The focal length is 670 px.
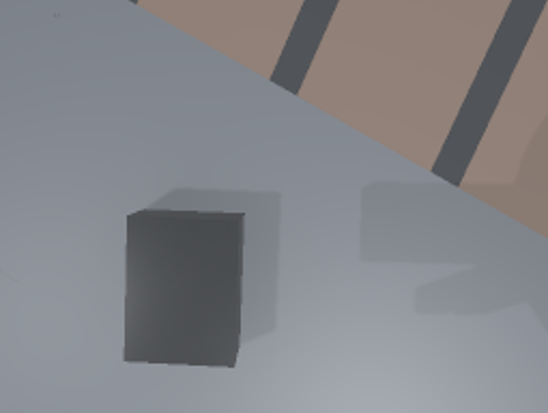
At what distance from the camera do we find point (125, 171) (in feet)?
0.70

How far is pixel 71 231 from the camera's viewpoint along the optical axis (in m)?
0.22

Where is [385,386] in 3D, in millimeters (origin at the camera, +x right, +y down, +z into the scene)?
(36, 58, 218)

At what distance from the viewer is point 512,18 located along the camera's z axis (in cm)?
20.9

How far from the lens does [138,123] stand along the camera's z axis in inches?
8.37

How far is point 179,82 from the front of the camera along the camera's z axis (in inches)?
8.33

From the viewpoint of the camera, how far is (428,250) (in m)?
0.21

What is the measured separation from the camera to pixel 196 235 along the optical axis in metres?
0.19

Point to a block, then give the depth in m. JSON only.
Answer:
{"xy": [183, 287], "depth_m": 0.193}

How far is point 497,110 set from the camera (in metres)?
0.21
